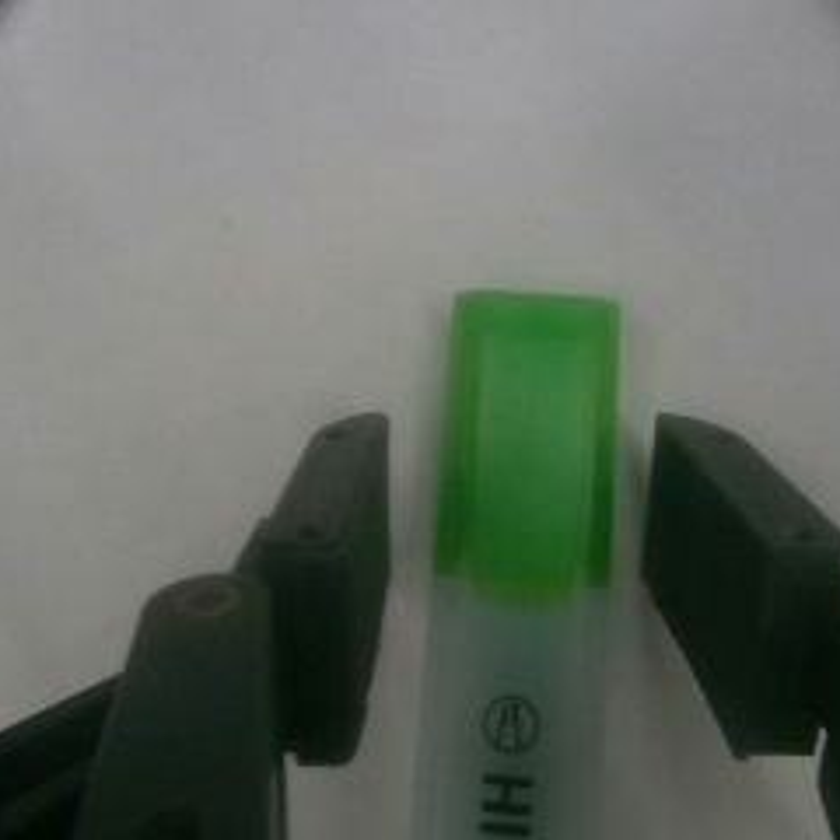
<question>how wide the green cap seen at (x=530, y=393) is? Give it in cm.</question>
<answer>2.3 cm</answer>
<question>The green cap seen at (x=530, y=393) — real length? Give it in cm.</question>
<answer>4.1 cm</answer>
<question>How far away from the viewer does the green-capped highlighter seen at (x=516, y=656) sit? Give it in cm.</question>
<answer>10.0 cm</answer>
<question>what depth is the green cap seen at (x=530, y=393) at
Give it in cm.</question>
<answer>10.4 cm</answer>
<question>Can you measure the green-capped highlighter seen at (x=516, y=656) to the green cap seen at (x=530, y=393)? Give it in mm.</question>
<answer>35 mm</answer>
